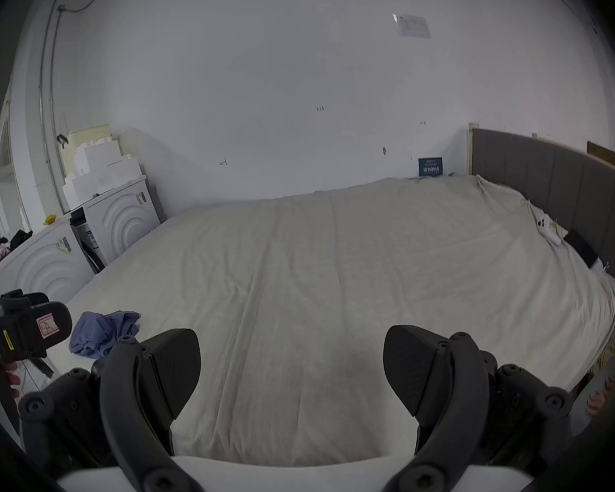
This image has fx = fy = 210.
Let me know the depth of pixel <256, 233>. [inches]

30.7 inches

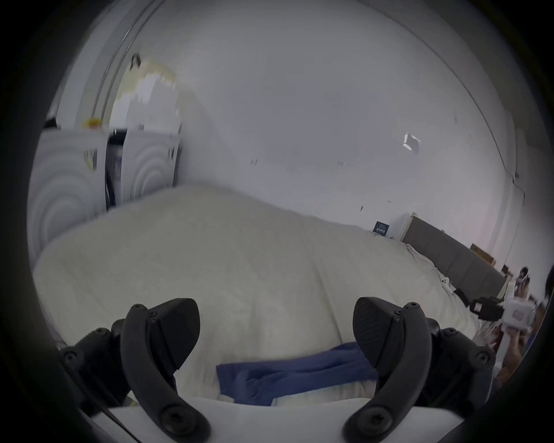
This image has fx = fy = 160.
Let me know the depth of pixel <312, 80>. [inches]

37.0 inches

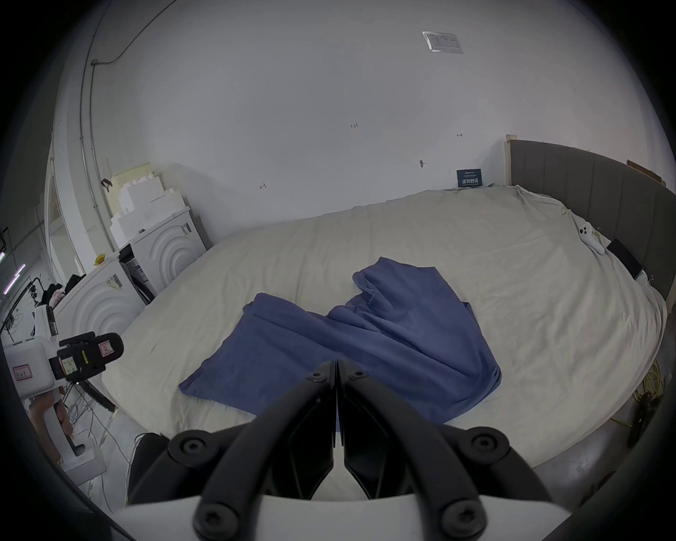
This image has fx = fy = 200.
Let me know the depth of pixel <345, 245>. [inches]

27.2 inches

